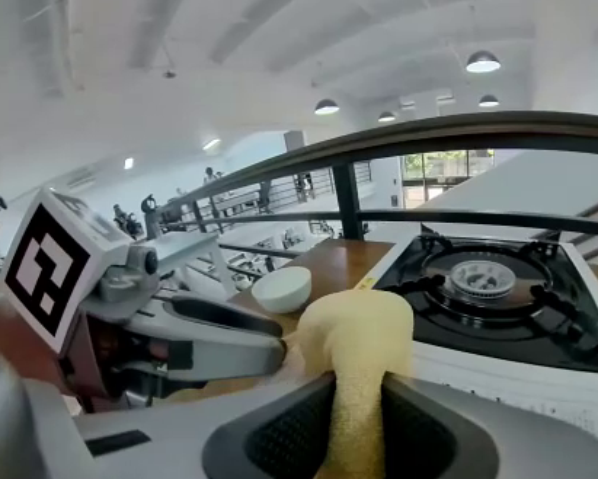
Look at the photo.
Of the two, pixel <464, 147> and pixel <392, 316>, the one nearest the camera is pixel <392, 316>.
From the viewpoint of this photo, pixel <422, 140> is 43.8 cm away.
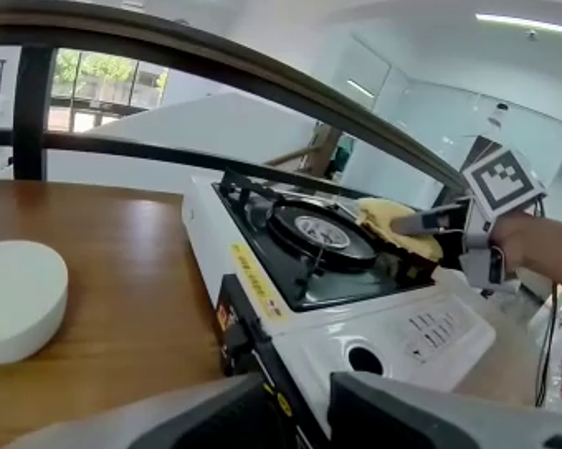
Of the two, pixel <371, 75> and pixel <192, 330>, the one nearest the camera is pixel <192, 330>.
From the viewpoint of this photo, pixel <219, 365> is 17.7 cm away.
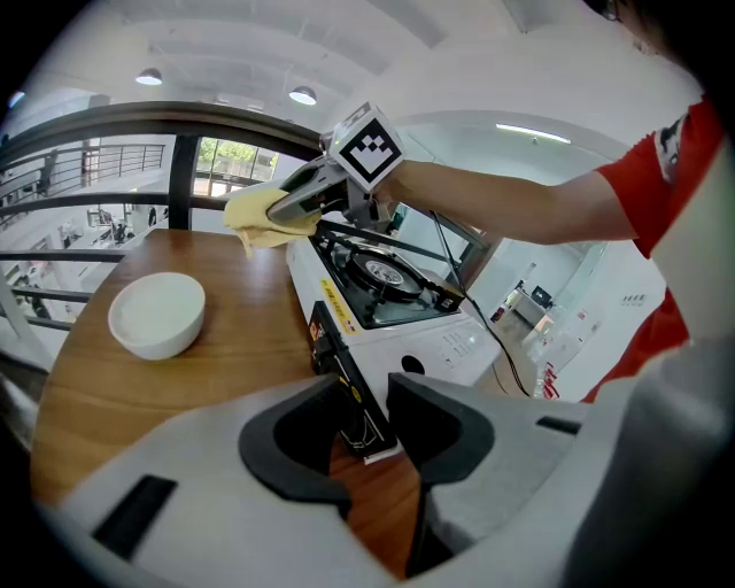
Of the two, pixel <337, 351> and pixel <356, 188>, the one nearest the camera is pixel <337, 351>.
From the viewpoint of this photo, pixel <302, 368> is 17.8 cm away.
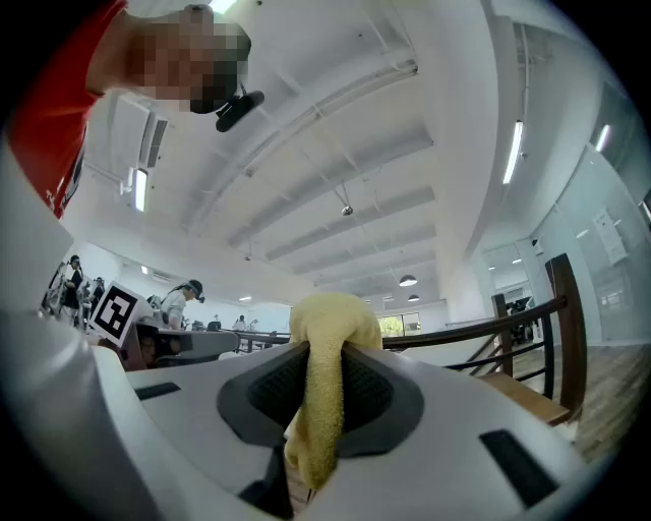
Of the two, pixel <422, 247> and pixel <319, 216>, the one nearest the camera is pixel <319, 216>.
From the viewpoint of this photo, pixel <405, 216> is 367.2 cm away.
